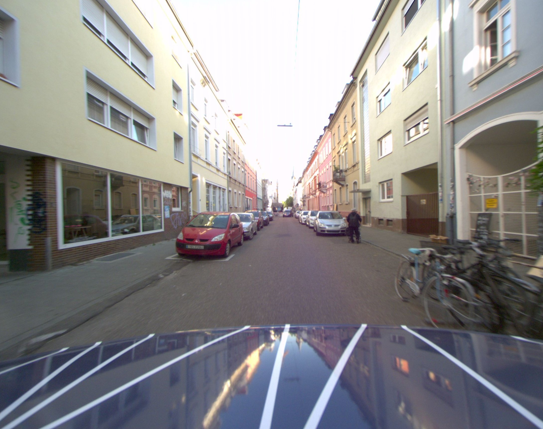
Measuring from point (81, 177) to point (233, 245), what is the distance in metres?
7.41

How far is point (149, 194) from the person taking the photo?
1164 centimetres

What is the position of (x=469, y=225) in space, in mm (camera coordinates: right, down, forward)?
(6744, 363, 7193)

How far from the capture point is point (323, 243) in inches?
431

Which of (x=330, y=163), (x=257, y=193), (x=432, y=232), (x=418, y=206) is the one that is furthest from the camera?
(x=257, y=193)

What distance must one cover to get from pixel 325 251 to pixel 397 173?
255 inches

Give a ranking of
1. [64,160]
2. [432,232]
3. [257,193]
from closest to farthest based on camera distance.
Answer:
1. [64,160]
2. [432,232]
3. [257,193]

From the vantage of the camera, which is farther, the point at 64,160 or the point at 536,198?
the point at 64,160

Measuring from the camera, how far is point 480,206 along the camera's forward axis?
7.19 metres

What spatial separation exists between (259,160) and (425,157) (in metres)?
45.9

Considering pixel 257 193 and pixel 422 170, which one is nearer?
pixel 422 170

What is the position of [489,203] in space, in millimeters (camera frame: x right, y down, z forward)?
(6715, -316, 6428)

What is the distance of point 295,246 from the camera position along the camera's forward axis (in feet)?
32.9

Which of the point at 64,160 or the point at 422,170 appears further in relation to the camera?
the point at 422,170

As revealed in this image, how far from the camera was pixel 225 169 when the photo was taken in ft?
76.3

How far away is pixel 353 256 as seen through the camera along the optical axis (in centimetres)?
774

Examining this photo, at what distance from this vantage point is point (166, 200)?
11.6 meters

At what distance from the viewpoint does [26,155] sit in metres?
5.39

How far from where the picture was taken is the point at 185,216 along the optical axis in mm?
13711

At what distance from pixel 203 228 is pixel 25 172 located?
16.2ft

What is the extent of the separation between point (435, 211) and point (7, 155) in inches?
602

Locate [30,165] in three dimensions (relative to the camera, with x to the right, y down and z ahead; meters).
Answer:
(-5.74, -1.18, 5.88)

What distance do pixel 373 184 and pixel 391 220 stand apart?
3387 millimetres
